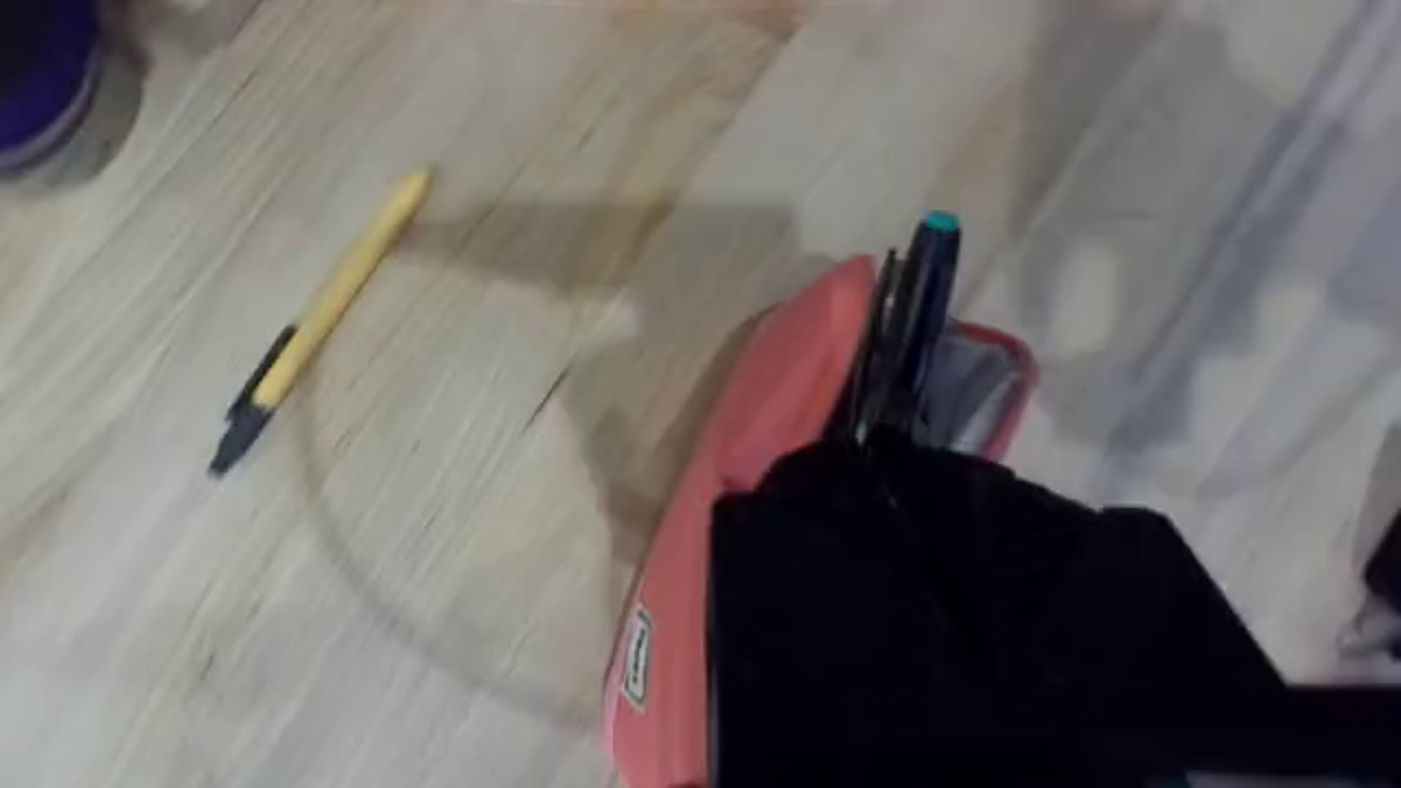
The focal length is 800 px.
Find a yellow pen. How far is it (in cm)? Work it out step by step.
Position in the image: (318, 327)
Opposite edges: (209, 470), (420, 171)
Span in the image = sqrt((420 - 209)**2 + (470 - 171)**2) = 366 px
True span ~ 14.7 cm
Distance from the camera = focal length * true span / span in the image = 800 * 14.7 / 366 = 32.1 cm
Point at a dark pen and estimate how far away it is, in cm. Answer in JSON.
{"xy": [918, 309], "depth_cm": 18.8}
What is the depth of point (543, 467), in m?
0.34
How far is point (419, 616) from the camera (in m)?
0.34
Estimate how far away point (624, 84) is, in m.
0.34
